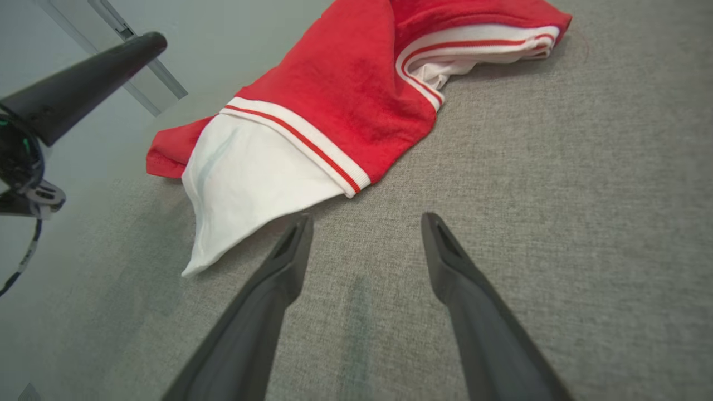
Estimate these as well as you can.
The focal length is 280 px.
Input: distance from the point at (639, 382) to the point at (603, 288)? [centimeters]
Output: I'd say 3.2 cm.
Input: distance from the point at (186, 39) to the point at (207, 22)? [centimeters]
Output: I'd say 10.3 cm.
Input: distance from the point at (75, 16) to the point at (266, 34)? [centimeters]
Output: I'd say 47.7 cm.
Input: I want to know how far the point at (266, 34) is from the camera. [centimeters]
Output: Roughly 63.8 cm from the viewpoint.
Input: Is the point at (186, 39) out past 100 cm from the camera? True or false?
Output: False.
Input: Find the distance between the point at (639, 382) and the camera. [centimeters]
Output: Around 8.7 cm.
